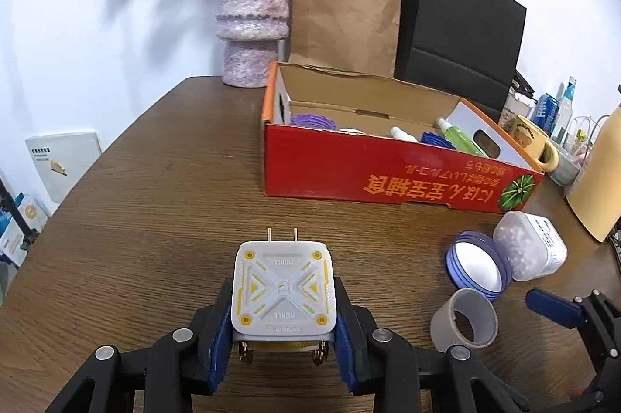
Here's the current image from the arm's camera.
quick depth q: does the white plug adapter need to go farther from the cam or closer to the cam to get to the green bottle? -> farther
With respect to the picture, does the brown paper bag at (345, 12) head down or up to reach the white plug adapter? -> down
What horizontal direction, left or right, takes the pink mottled vase to the green bottle in this picture? -> right
Would a robot that picked up the pink mottled vase and carried it to the white plug adapter need to move it farther from the camera or closer to the camera? -> closer
Which way, closer to the camera or farther from it, must the black paper bag at (458, 21) be carried to arrive at the white plug adapter? -> closer
Relative to where the green bottle is in the frame, is the brown paper bag at (345, 12) up or down? -> up
